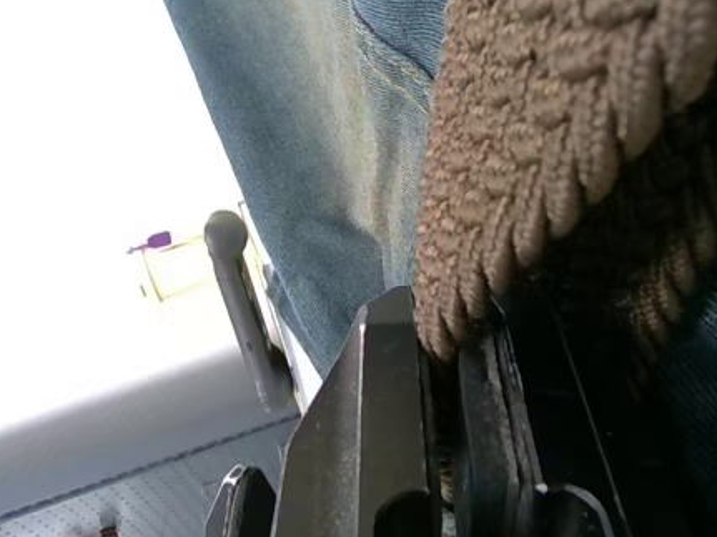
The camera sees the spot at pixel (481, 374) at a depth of 6.7 centimeters.
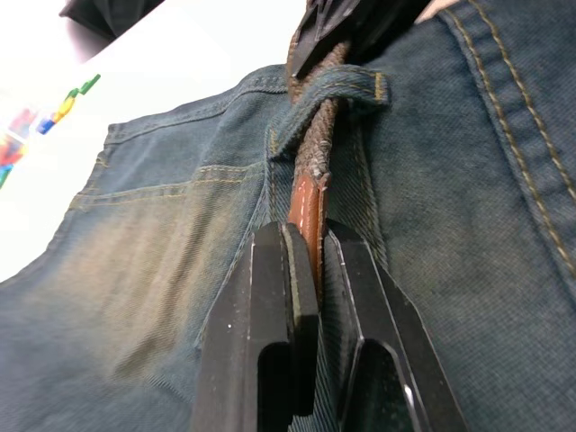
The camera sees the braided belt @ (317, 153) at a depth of 9.3 centimeters.
